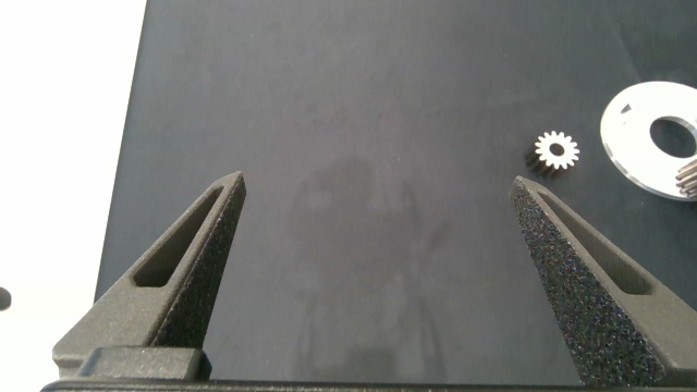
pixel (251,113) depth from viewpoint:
408 mm.
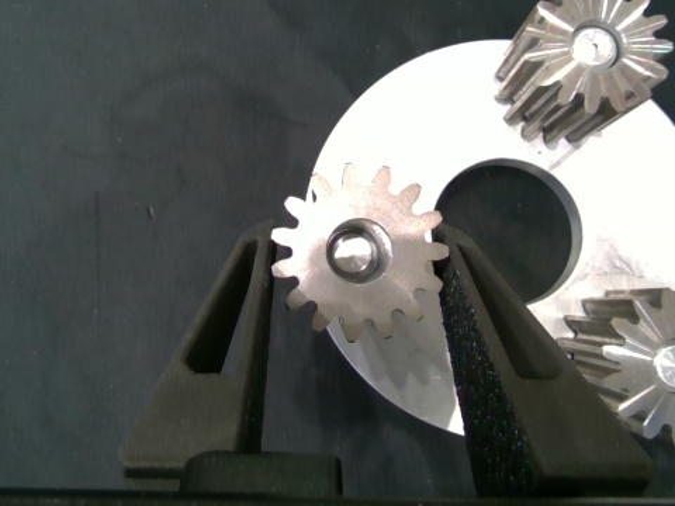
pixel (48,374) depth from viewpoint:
161 mm.
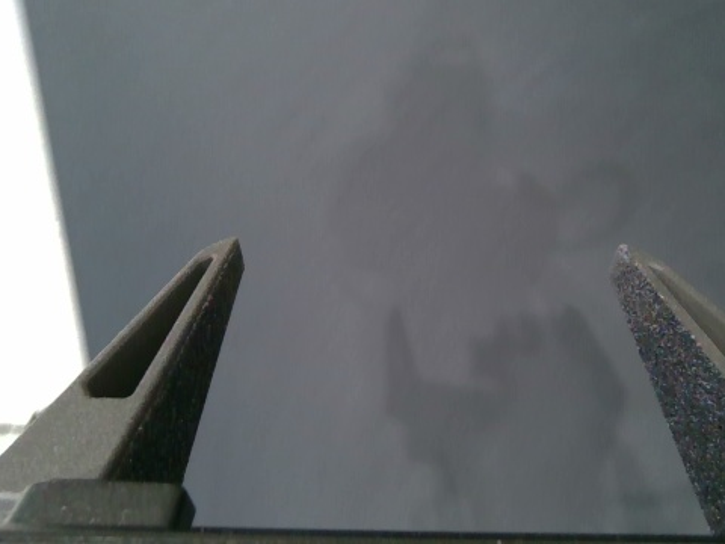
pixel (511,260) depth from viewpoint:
280 mm.
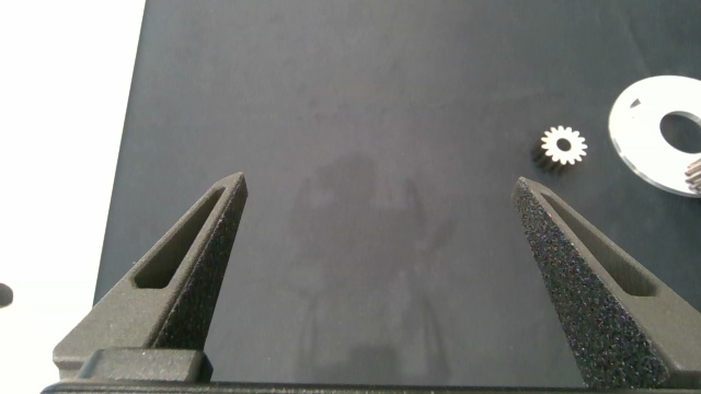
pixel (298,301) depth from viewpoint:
331 mm.
